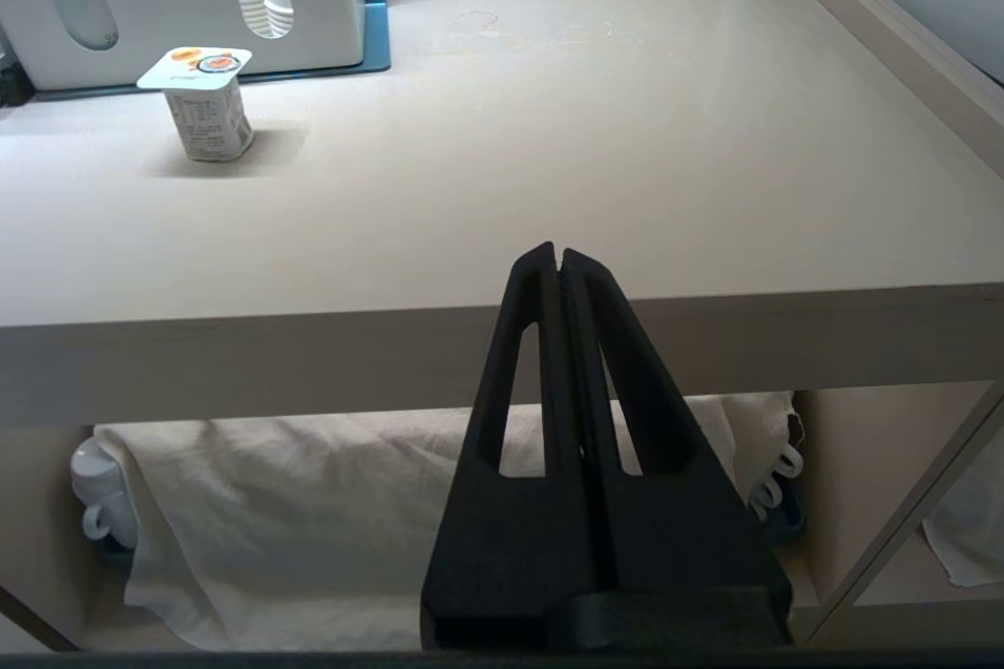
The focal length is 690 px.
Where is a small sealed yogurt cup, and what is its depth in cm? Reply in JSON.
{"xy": [206, 106], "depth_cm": 46.0}
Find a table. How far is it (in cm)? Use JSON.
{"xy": [499, 217], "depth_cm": 43.6}
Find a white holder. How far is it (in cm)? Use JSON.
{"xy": [172, 6], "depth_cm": 53.7}
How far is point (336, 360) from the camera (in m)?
0.40
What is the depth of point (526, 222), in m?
0.43
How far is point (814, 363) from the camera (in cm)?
42.9
